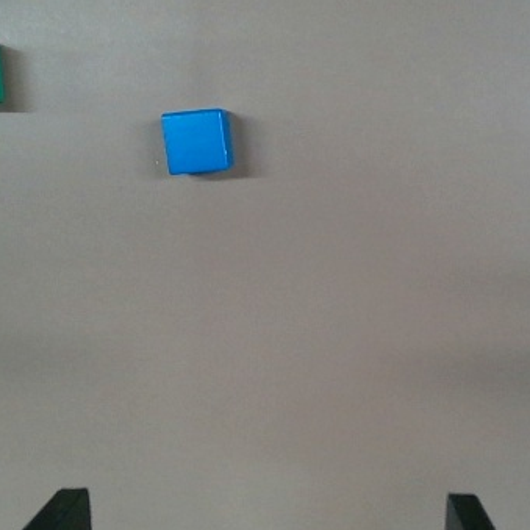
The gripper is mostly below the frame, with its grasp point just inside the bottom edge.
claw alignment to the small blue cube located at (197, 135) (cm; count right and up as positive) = (-8.2, 14.4)
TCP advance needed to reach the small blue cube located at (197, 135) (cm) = 35.0
